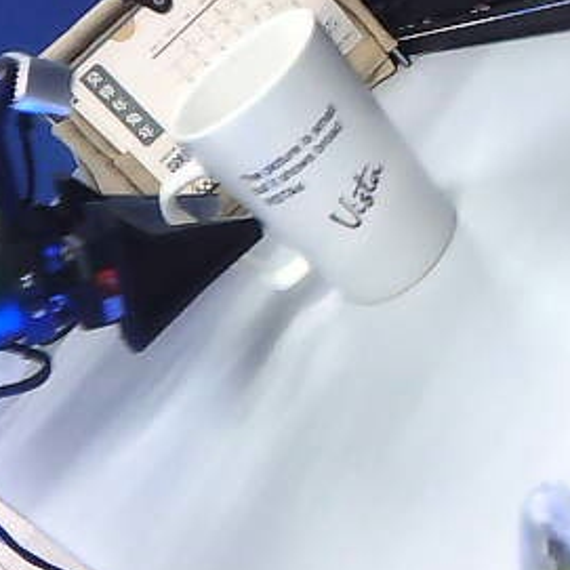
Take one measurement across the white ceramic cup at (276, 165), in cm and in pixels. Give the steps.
Physical size ≈ 13.3 cm
Endpoints: (206, 73), (379, 300)
Size in the image = √((379 - 206)² + (300 - 73)²) = 285 px
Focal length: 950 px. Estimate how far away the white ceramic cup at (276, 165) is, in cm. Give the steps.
Distance from the camera = focal length · physical size / size in the image = 950 · 13.3 / 285 = 44.3 cm
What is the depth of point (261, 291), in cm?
52.7
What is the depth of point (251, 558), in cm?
37.6
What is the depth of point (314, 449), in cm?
40.0
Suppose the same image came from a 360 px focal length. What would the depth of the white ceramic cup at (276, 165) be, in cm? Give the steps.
Distance from the camera = focal length · physical size / size in the image = 360 · 13.3 / 285 = 16.8 cm
